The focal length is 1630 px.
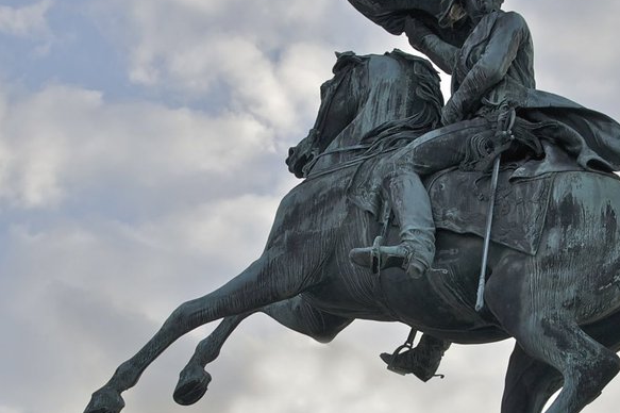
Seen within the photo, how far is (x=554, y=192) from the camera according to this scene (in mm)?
10563

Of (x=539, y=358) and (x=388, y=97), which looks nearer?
(x=539, y=358)

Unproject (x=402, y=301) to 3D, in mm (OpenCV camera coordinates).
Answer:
(620, 639, 10958)

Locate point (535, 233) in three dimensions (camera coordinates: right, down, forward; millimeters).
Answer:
(1442, 173, 10405)

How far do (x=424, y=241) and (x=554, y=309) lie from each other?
968mm

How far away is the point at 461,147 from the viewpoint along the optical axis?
1121cm

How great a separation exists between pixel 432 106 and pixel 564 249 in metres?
2.28

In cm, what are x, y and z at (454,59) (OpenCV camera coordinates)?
(109, -111, 1230)

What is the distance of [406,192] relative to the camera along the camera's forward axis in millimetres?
10869

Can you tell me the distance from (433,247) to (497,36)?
6.40ft

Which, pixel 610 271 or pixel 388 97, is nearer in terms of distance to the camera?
pixel 610 271

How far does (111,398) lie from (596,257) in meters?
3.42

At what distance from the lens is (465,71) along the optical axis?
38.8ft

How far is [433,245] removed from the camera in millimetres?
10584

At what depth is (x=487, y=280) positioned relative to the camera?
1053cm

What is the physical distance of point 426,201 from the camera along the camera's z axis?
10850 mm

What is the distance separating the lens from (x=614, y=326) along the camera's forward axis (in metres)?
10.8

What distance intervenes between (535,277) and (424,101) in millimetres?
2385

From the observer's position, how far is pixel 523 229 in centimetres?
1048

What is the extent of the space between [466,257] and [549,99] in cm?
149
